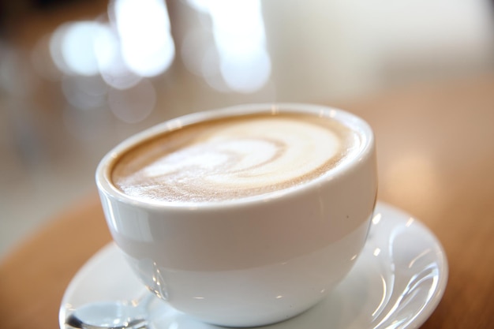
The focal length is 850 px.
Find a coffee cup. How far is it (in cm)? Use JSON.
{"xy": [243, 207], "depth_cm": 26.1}
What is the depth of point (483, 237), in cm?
32.1
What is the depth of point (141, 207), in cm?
27.4
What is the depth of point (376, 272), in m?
0.308
